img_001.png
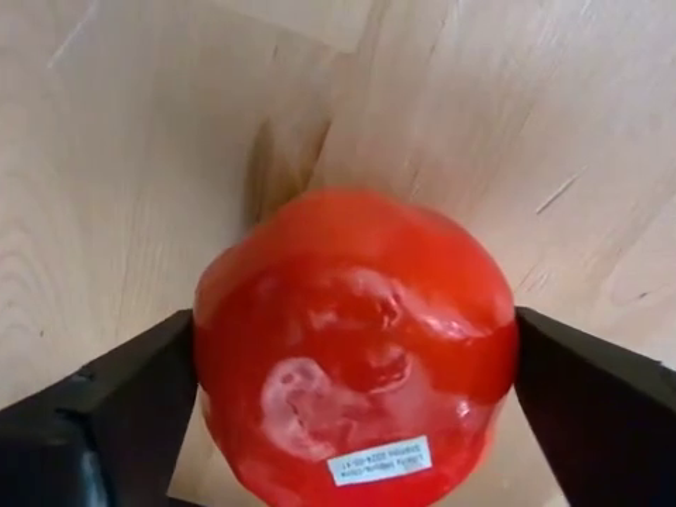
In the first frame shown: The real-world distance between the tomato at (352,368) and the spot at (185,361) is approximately 3.3 centimeters.
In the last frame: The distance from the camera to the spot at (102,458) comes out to 6.0 centimeters.
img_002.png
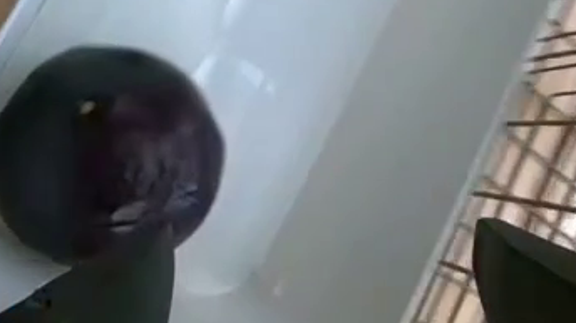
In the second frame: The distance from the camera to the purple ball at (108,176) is 13.9 centimeters.
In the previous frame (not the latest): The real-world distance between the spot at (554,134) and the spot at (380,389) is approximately 8.2 centimeters.
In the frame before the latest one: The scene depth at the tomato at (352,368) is 8.4 centimeters.
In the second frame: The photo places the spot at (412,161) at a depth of 19.8 centimeters.
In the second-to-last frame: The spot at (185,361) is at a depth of 8.9 centimeters.
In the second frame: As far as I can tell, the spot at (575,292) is 7.8 centimeters from the camera.
